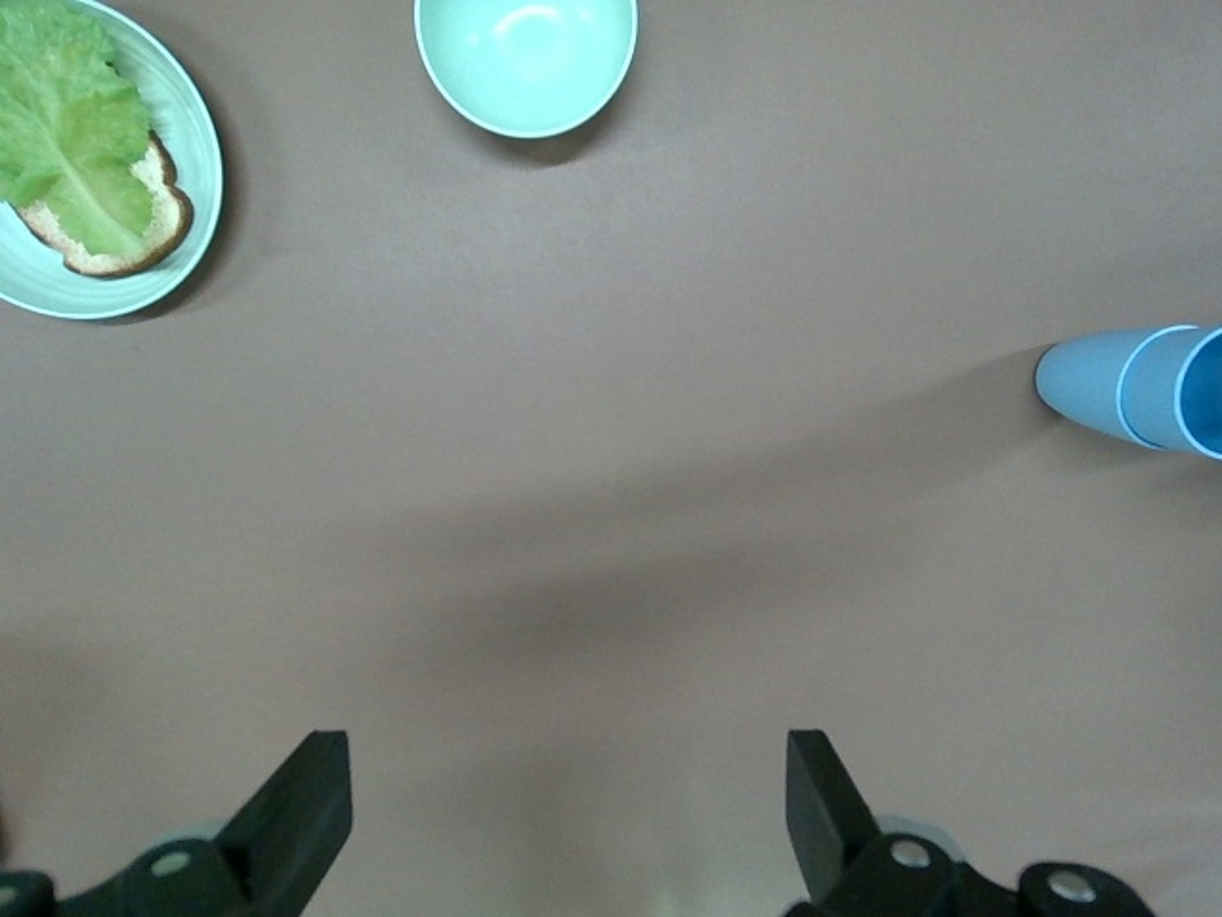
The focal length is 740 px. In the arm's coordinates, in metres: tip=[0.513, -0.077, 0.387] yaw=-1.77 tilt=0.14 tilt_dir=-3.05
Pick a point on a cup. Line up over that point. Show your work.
Cup: at (1173, 381)
Where the gripper would land: (581, 434)
Gap right in the image: about 0.334 m
Gap up in the image: about 0.047 m
Image right, in the arm's axes = (cos(yaw), sin(yaw)) = (cos(-1.77), sin(-1.77)) = (-0.198, -0.980)
Image up, in the arm's axes = (-sin(yaw), cos(yaw)) = (0.980, -0.198)
Move = gap right * image right + gap up * image up = 0.334 * (-0.198, -0.980) + 0.047 * (0.980, -0.198) = (-0.020, -0.337) m
New position = tip + move = (0.513, -0.077) + (-0.020, -0.337) = (0.493, -0.414) m
Distance to move = sqrt((-0.020)^2 + (-0.337)^2) = 0.338 m
Lined up before the move (within 0.02 m)? 0.338 >= 0.02, so no
